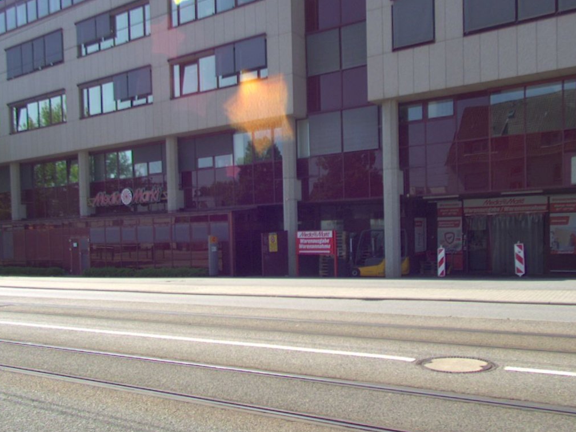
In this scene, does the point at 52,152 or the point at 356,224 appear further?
the point at 52,152

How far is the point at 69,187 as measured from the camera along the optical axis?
36.2m

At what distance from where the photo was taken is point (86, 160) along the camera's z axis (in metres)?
34.5

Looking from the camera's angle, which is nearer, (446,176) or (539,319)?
(539,319)

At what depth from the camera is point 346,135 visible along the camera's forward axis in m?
25.3

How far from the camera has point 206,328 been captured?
8724 millimetres

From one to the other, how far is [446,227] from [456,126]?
6620 millimetres

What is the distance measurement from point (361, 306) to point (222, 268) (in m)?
14.9

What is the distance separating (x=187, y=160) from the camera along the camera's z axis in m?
30.5

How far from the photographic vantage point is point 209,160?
33084mm

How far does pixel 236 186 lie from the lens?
2874 cm

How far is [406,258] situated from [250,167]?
28.4ft

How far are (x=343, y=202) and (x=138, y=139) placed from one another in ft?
40.7

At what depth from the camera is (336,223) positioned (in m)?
28.2

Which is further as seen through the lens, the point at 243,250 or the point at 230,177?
the point at 230,177

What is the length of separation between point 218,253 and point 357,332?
762 inches

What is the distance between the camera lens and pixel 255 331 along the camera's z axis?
846 centimetres

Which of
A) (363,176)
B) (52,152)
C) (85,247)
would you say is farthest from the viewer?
(52,152)

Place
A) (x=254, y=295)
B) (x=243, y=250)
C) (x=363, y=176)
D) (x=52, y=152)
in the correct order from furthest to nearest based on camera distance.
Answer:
(x=52, y=152) → (x=243, y=250) → (x=363, y=176) → (x=254, y=295)

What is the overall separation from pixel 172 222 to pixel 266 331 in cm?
2091

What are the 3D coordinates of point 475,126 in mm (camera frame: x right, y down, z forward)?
(7193, -3303, 22330)

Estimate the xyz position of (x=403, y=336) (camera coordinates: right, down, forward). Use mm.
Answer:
(1536, 1563, 7599)

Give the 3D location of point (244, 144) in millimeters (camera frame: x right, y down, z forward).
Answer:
(-2262, -3574, 29661)
